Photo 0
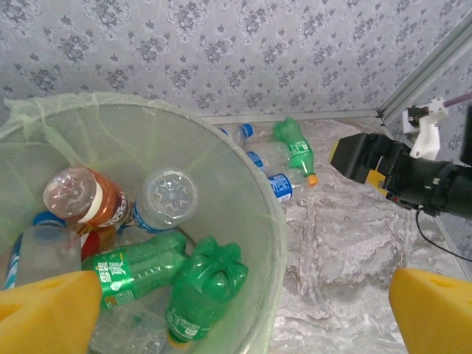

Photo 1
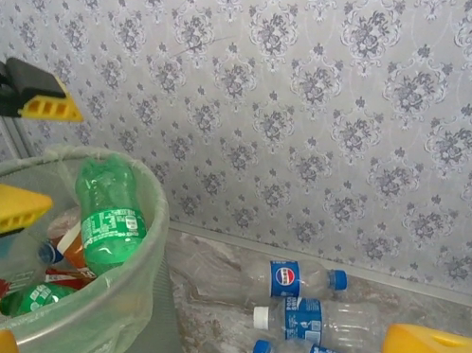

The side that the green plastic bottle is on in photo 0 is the left.
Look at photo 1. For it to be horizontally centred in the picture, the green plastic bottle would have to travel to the right.
